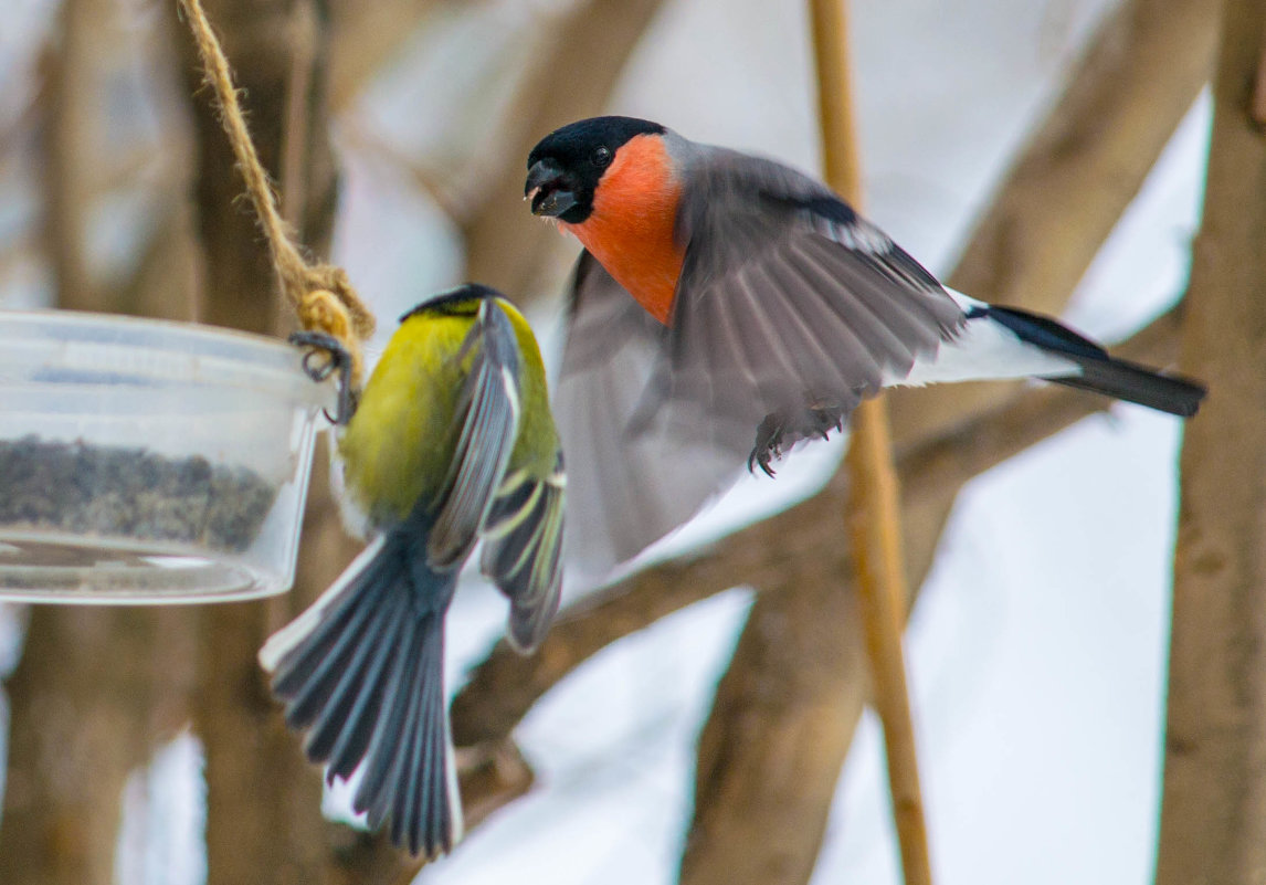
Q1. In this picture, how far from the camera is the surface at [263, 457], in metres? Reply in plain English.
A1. The camera is 0.424 m from the surface at [263, 457].

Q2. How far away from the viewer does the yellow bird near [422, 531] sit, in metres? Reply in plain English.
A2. It's roughly 0.476 m from the lens.

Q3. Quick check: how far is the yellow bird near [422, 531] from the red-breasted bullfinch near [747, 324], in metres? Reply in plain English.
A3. That's roughly 0.093 m.

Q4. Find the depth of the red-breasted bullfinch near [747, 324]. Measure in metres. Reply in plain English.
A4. Roughly 0.434 m from the viewpoint.

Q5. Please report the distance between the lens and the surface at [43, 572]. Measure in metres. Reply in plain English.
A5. That's 0.450 m.

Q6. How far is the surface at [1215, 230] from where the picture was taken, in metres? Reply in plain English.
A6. 0.442 m from the camera.

